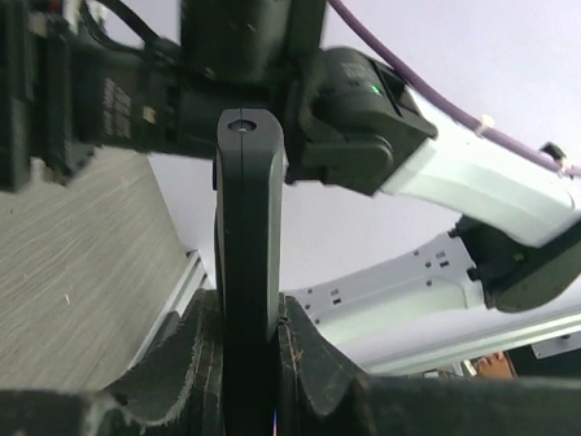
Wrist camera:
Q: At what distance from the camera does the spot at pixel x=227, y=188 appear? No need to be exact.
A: Approx. 0.09 m
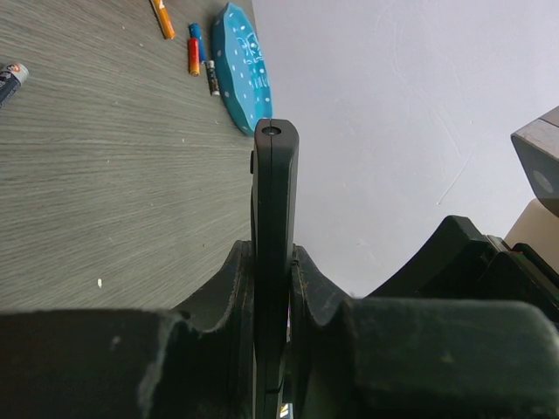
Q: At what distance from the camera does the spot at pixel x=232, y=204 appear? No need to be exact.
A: Approx. 0.44 m
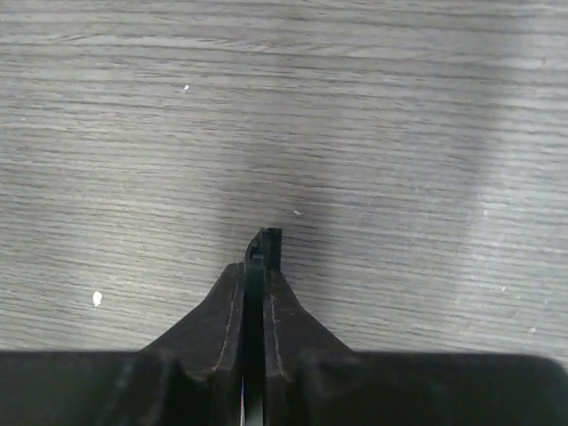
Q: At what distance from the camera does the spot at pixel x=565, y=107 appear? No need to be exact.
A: Approx. 0.13 m
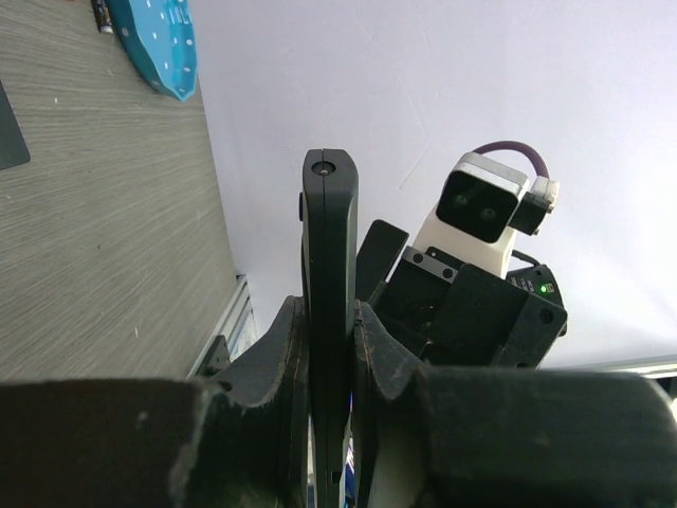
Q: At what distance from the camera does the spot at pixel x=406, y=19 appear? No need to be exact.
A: Approx. 0.65 m
